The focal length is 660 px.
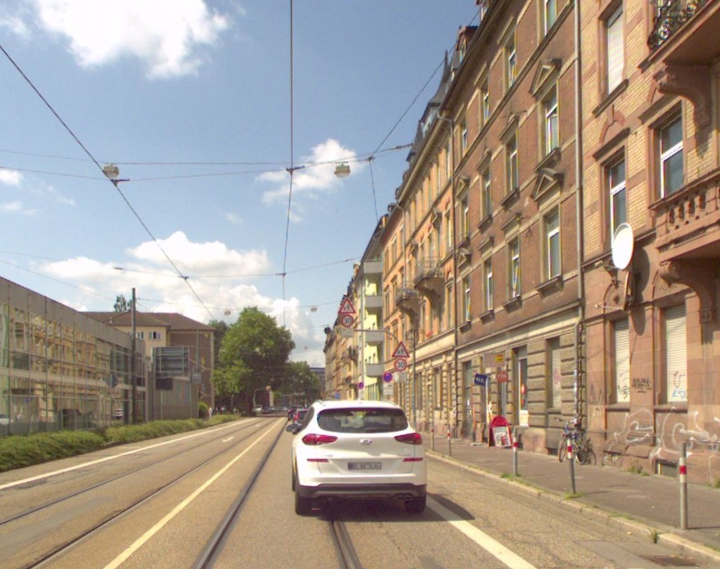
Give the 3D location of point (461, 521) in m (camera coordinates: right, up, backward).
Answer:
(1.35, -3.14, -8.60)

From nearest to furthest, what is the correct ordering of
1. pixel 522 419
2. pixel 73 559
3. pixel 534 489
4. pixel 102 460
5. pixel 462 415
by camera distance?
pixel 73 559 → pixel 534 489 → pixel 102 460 → pixel 522 419 → pixel 462 415

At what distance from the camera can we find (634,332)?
14766mm

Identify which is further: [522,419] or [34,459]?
[522,419]

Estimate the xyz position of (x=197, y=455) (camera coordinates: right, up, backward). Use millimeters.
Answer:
(-5309, -5451, -20324)

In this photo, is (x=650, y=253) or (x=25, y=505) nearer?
(x=25, y=505)

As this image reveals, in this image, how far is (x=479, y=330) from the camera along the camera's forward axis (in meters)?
26.6

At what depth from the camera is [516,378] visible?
881 inches

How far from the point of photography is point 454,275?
30.5 m

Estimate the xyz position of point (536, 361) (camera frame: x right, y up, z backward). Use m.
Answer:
(5.16, -2.36, -20.18)

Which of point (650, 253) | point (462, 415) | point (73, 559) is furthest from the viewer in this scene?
point (462, 415)

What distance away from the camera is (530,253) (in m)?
21.2

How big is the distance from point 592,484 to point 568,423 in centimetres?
494

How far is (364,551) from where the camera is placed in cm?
667

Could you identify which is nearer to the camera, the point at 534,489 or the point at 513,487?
the point at 534,489

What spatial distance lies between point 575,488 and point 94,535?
25.8ft

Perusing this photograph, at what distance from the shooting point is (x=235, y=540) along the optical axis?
7.20m

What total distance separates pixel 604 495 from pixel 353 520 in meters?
4.55

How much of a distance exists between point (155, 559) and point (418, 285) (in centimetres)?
2836

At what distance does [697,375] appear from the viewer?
12.4 meters

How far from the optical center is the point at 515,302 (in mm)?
22163

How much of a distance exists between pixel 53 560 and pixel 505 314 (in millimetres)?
19120

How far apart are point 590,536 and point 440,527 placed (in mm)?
1796
